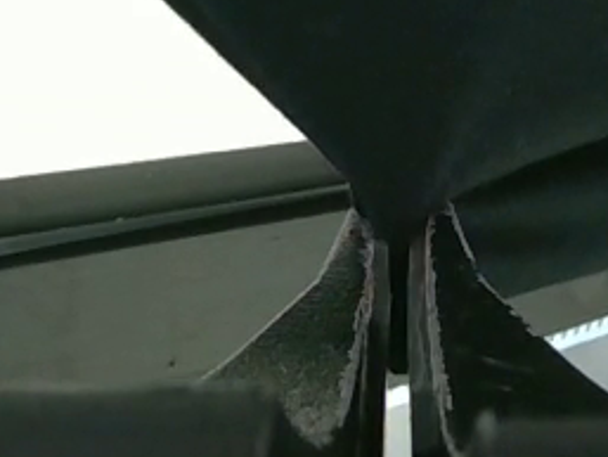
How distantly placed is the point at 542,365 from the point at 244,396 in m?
0.050

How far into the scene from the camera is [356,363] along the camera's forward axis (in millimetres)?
83

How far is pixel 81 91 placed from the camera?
34.0 centimetres

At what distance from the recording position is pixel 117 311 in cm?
39.3

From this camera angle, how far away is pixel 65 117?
1.120 ft

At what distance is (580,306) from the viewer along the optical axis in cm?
57.0

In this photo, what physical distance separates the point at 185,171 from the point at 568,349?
31.6 cm

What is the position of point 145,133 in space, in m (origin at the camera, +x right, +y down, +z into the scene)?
(-0.060, -0.037, 0.361)

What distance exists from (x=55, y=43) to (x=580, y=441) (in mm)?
316

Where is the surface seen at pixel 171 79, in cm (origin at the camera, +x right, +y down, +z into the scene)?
(-5.0, -5.7, 35.5)

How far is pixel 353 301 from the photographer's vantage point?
9.9 cm

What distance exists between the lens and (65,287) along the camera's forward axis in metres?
0.376

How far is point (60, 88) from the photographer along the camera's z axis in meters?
0.335

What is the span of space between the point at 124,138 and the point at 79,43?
0.043 meters

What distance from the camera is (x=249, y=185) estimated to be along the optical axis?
15.76 inches

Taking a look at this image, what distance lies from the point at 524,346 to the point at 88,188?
11.60 inches

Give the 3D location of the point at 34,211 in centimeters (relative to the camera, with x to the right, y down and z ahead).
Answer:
(-9.8, -0.7, 35.5)
